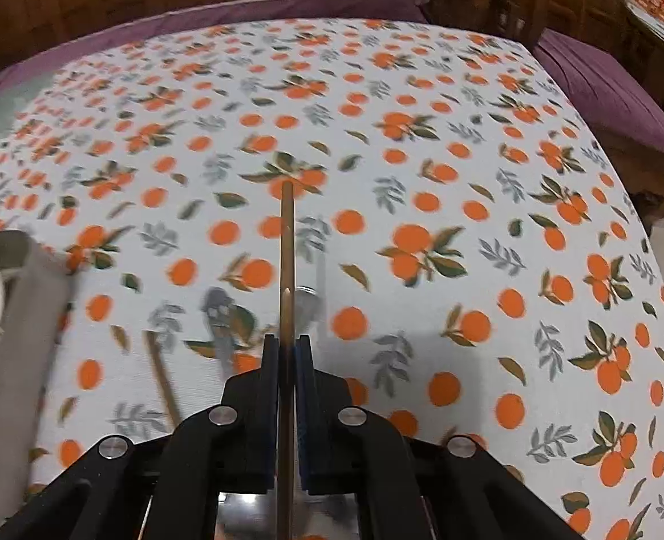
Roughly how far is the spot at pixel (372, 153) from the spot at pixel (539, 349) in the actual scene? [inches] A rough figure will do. Approx. 8 inches
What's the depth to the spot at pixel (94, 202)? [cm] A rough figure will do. Approx. 26 centimetres
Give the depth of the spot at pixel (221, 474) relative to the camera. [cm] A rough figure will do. Approx. 6 centimetres
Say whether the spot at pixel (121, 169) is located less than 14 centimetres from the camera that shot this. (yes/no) No
